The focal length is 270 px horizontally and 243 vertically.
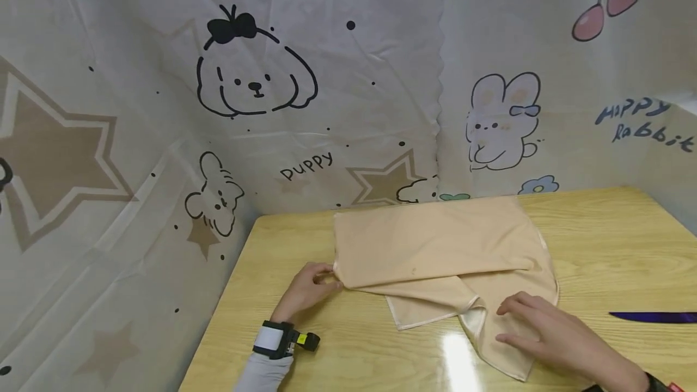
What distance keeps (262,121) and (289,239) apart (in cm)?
33.6

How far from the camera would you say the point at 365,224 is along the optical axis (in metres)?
0.70

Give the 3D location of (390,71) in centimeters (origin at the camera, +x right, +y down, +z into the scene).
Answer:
(6.4, -24.4, 47.9)

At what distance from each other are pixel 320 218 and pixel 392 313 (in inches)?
13.34

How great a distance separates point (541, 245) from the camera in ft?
1.88

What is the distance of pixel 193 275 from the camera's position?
562 mm

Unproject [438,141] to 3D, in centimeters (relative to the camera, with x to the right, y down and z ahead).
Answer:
(17.8, -13.1, 57.7)

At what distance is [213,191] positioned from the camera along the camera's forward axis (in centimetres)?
68.6

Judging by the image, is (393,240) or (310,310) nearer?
(310,310)

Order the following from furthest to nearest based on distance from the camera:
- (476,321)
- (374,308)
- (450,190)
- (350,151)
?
(450,190) → (350,151) → (374,308) → (476,321)

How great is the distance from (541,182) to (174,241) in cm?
83.8

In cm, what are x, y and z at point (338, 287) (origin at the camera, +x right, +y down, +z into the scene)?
(-3.5, 21.2, 56.9)

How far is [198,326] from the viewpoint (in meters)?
0.55

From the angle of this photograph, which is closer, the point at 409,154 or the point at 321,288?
the point at 321,288

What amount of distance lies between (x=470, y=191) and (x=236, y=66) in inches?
24.07

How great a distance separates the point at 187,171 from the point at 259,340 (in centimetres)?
42.7

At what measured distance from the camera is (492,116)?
22.13 inches

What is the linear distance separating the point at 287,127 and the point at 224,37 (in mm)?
195

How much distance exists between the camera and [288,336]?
451 mm

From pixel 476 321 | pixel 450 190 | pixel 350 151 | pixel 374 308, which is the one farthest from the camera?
pixel 450 190

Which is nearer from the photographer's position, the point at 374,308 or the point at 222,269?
the point at 374,308

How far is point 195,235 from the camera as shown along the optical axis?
1.917ft

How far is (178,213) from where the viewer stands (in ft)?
1.82
